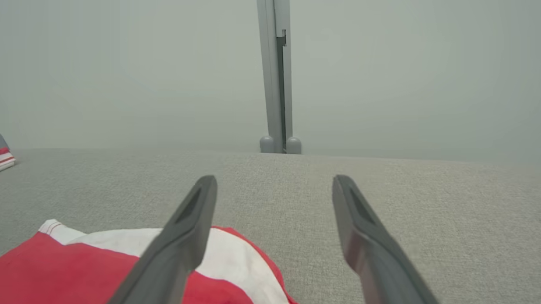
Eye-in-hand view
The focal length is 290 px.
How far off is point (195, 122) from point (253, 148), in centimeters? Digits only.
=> 17.9
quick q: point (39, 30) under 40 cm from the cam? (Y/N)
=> N
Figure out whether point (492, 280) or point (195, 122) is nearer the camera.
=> point (492, 280)
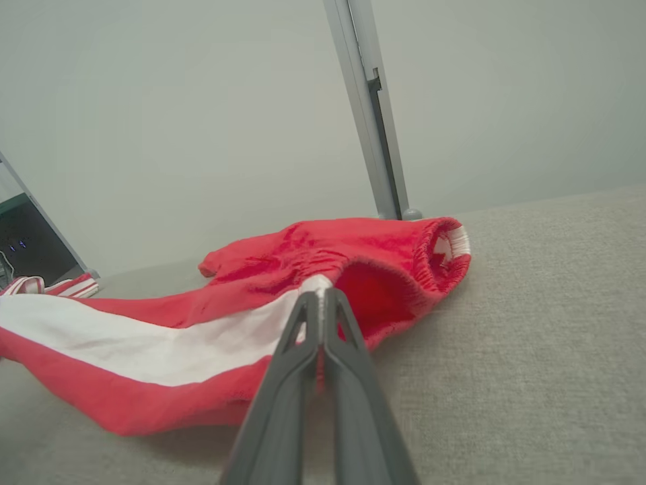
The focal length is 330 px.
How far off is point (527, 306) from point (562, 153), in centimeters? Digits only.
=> 49.3
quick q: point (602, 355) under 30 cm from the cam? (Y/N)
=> Y
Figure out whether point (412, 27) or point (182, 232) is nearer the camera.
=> point (412, 27)
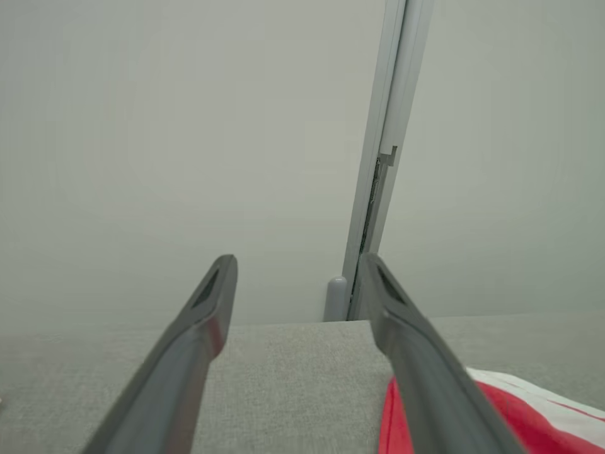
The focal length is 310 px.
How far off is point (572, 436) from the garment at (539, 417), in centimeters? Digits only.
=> 1.8
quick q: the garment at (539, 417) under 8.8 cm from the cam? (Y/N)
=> N
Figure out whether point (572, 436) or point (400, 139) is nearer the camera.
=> point (572, 436)
